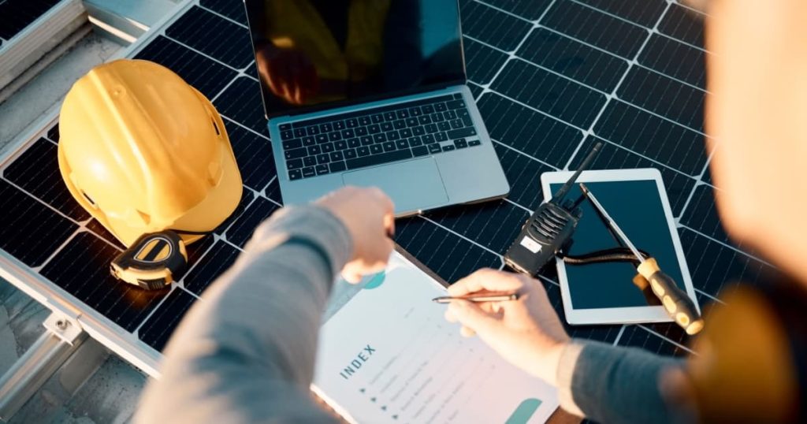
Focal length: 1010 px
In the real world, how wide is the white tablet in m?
Just about 0.19 m.

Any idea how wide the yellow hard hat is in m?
I'd say 0.24 m.

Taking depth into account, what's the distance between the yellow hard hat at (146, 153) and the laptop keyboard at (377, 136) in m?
~0.31 m

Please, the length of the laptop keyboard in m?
Looks like 0.25 m.

